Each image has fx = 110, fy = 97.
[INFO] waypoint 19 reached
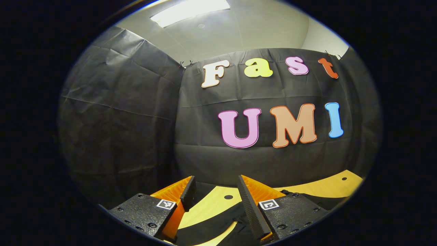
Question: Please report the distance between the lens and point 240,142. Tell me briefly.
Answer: Approximately 708 mm.

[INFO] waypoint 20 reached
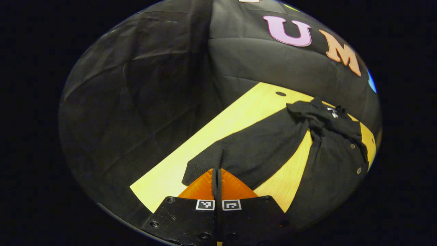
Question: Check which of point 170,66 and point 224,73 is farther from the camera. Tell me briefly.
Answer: The farther one is point 224,73.

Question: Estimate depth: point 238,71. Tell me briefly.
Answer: I'd say 657 mm.

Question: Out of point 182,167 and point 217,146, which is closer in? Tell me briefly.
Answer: The closer one is point 182,167.

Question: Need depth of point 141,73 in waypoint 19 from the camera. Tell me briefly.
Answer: Close to 550 mm.

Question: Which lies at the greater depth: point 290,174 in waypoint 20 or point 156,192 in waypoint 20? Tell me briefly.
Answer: Point 290,174 in waypoint 20 is farther.

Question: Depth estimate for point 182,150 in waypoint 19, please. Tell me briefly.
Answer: Maybe 891 mm.

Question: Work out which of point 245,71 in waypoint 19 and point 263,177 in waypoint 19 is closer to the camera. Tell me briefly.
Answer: That's point 263,177 in waypoint 19.

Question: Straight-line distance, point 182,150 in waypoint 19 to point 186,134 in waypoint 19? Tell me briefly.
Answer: Approximately 163 mm.

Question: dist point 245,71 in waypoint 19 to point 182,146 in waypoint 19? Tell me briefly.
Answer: approx 921 mm

